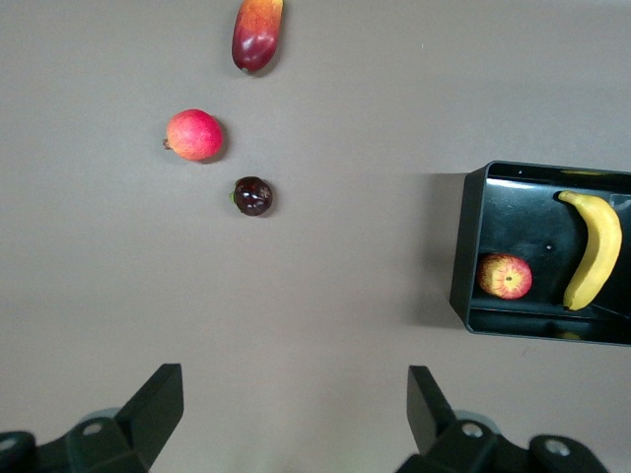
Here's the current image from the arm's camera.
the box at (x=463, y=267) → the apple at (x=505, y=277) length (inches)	2.5
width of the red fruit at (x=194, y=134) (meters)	0.082
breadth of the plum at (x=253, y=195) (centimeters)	5.9
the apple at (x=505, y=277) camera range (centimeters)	56.3
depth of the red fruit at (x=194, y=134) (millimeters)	551
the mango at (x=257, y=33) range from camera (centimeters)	54.1
